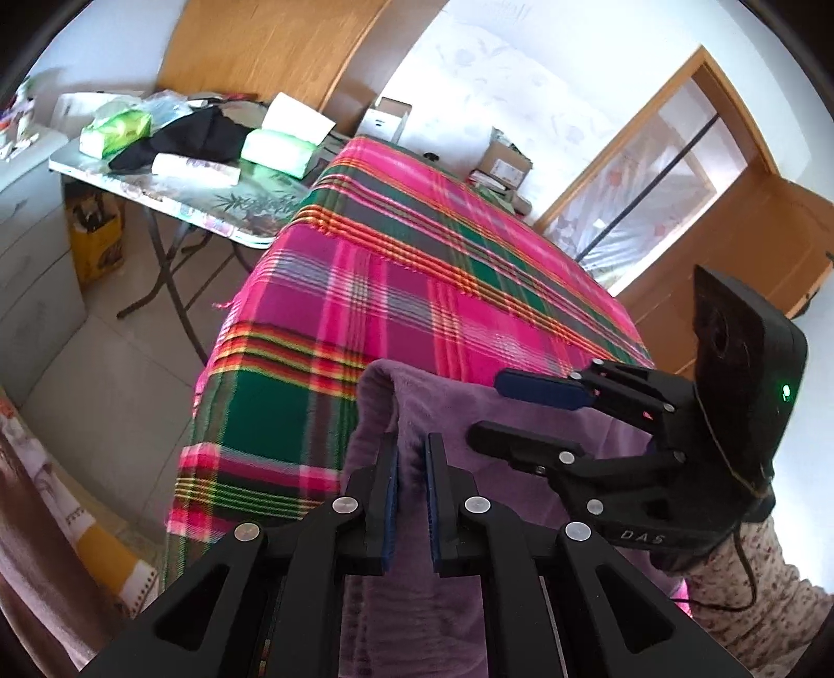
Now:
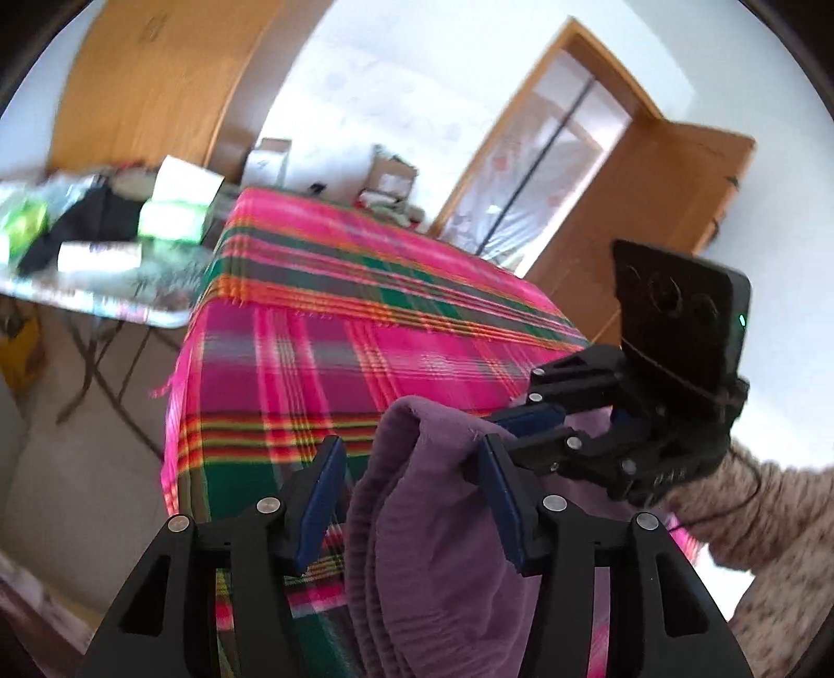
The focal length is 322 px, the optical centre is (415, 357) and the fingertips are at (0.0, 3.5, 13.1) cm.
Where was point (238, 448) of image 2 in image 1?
[279, 365]
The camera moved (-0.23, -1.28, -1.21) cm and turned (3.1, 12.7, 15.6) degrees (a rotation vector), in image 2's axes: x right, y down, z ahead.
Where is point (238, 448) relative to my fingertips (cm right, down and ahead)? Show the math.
Same point in image 1: (279, 365)
Lens distortion: too large to triangulate
Depth: about 14.1 cm
Right of the camera: about -9.0 cm
Down from the camera: about 4.6 cm
Offset = (right, down, depth) - fingertips = (-9.0, 4.6, 14.1) - (0.0, 3.5, 13.1) = (-9.0, 1.1, 1.0) cm
If I closed now, would that point be between the fingertips? no
